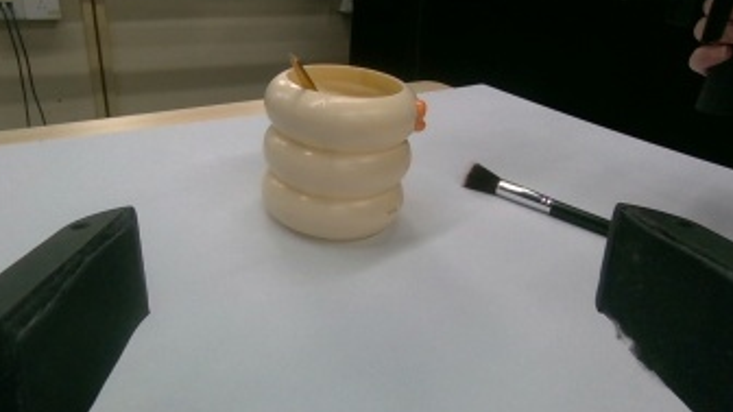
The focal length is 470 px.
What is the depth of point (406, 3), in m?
1.491
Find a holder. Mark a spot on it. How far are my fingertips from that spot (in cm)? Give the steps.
Where the fingertips would meet: at (363, 223), depth ≈ 11.4 cm
Holder: at (337, 149), depth ≈ 28.4 cm
Ahead = object depth - fingertip depth = 28.4 - 11.4 = 17.0 cm
Right of the fingertips ≈ -0.1 cm
Down from the fingertips ≈ -3.3 cm
Total distance = √(ahead² + right² + down²) = √(17.0² + (-0.1)² + (-3.3)²) = 17.3 cm
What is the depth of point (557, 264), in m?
0.319
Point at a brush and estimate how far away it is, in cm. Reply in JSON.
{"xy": [539, 197], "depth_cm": 38.4}
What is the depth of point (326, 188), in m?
0.297
